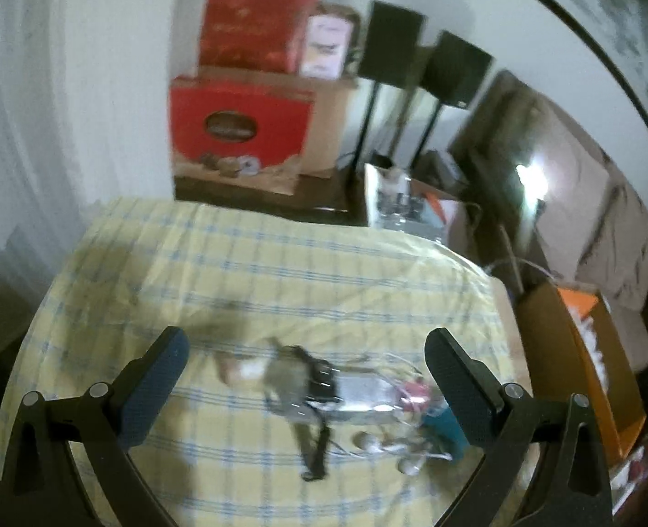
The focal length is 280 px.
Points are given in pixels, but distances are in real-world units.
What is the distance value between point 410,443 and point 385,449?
0.089ft

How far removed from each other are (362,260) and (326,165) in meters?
0.453

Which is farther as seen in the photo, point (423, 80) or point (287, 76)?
point (423, 80)

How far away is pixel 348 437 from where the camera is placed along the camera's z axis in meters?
0.209

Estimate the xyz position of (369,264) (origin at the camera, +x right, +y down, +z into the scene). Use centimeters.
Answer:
(5.5, 0.2, 33.9)

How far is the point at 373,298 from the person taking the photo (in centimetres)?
30.8

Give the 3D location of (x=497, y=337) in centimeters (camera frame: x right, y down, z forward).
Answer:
(22.8, 9.8, 31.2)

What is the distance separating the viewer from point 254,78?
0.495 metres

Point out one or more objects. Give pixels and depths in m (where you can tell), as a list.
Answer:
- teal cup [444,426]: 0.211 m
- black strap [320,449]: 0.182 m
- yellow checked desk [261,284]: 0.285 m
- clear pouch [354,396]

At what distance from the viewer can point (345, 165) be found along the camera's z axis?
993mm

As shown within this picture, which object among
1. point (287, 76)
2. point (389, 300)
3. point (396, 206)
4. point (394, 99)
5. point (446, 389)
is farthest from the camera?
point (394, 99)

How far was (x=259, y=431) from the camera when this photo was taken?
0.641 ft

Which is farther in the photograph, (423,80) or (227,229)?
(423,80)

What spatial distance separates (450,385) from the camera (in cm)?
8.5

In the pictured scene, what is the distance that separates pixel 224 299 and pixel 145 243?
0.389ft

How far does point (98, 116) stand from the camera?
0.805 feet

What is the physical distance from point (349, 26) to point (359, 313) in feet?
2.023

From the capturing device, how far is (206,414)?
0.627ft
